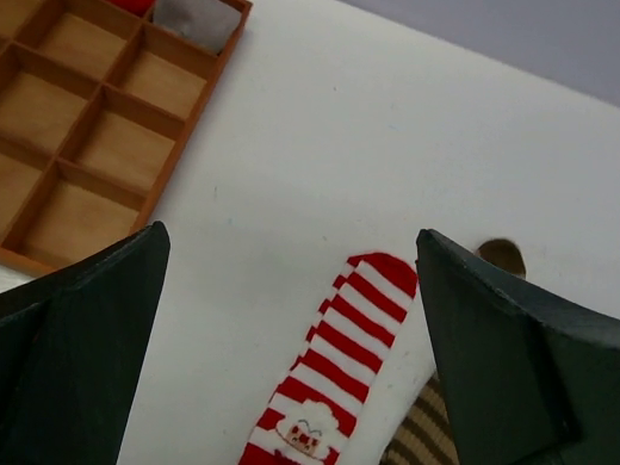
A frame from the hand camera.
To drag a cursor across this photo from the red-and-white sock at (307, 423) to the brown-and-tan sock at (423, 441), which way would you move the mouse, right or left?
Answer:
Right.
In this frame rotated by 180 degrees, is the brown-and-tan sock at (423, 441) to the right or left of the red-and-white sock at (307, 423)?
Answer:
Left.
